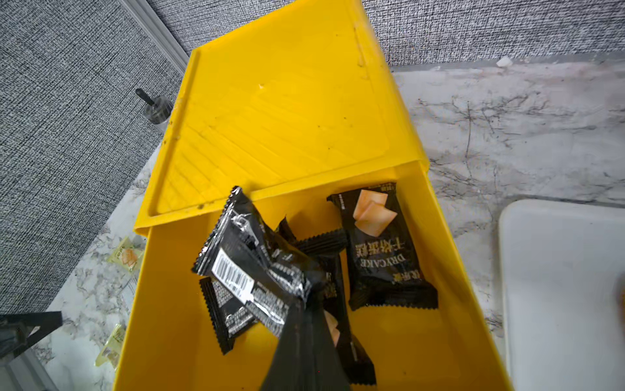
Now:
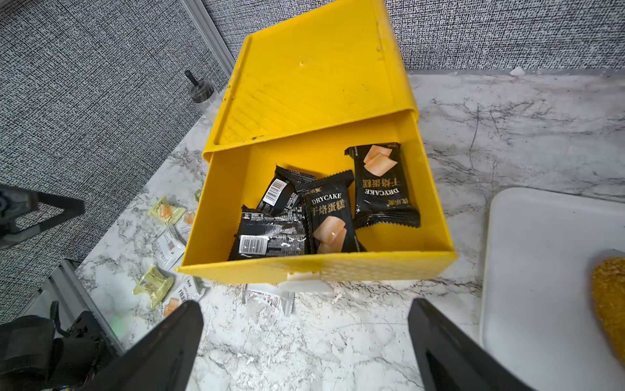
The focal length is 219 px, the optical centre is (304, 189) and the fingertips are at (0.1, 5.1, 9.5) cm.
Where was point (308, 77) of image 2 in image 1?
[271, 106]
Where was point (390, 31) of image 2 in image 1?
[373, 38]
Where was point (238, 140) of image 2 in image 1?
[182, 208]
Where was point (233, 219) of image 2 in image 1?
[191, 302]
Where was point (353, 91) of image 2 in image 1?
[332, 128]
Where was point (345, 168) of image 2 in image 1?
[330, 227]
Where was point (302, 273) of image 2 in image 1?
out of view
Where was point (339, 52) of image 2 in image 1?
[310, 67]
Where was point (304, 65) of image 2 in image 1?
[265, 87]
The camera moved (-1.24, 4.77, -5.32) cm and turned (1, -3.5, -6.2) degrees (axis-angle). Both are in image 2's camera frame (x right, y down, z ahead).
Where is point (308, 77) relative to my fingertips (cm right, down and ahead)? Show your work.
In image 1: (271, 106)
Lens distortion: small, but non-square pixels can throw off triangulation
Depth by eye ~ 22.0 cm
Right of the camera ~ 0.4 cm
Down from the camera ~ -10.5 cm
From the fingertips = (right, down, depth) - fingertips = (0.4, -10.5, 22.0) - (0.1, 5.1, 9.5) = (0.3, -15.6, 12.5) cm
Between the fingers? no
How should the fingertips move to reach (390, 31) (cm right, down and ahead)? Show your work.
In image 1: (373, 38)
Lens distortion: small, but non-square pixels can throw off triangulation
Depth by eye ~ 21.1 cm
Right of the camera ~ 8.4 cm
Down from the camera ~ -14.2 cm
From the fingertips = (right, down, depth) - fingertips = (8.4, -14.2, 21.1) - (0.1, 5.1, 9.5) = (8.3, -19.3, 11.6) cm
Between the fingers? no
